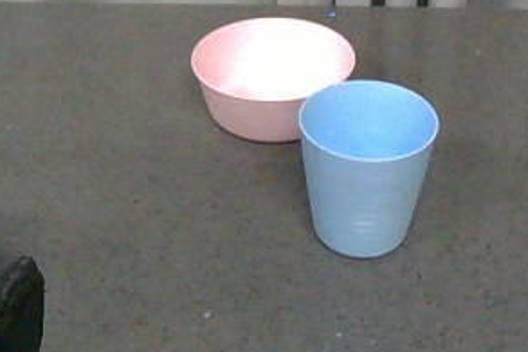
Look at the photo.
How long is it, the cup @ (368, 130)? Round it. ~10cm.
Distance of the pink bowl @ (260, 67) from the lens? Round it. ~58cm.
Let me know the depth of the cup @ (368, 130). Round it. ~44cm.
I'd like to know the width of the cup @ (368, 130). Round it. ~7cm.
